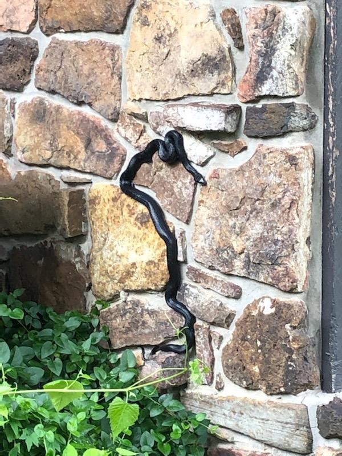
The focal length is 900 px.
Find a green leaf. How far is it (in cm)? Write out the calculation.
Position in the image: (122, 415)
Edges: (113, 438), (127, 402)
Apparent size = sqrt((127 - 113)^2 + (438 - 402)^2) = 39 px
Real size: about 12.3 cm
Depth = focal length * real size / apparent size = 900 * 12.3 / 39 = 283.8 cm
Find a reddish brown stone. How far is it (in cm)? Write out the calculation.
Position in the image: (65, 139)
Edges: (16, 121), (123, 161)
Apparent size = sqrt((123 - 16)^2 + (161 - 121)^2) = 114 px
Real size: about 47.2 cm
Depth = focal length * real size / apparent size = 900 * 47.2 / 114 = 372.6 cm
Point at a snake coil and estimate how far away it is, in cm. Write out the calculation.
Position in the image: (161, 226)
Edges: (154, 140), (179, 352)
Apparent size = sqrt((179 - 154)^2 + (352 - 140)^2) = 213 px
Real size: about 82.2 cm
Depth = focal length * real size / apparent size = 900 * 82.2 / 213 = 347.3 cm
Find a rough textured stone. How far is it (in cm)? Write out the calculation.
Position in the image: (259, 217)
Edges: (240, 275), (281, 147)
Apparent size = sqrt((281 - 240)^2 + (275 - 147)^2) = 134 px
Real size: about 48.5 cm
Depth = focal length * real size / apparent size = 900 * 48.5 / 134 = 325.7 cm
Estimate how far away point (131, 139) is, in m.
3.52
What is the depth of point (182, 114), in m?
3.34
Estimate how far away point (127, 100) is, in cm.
351.3
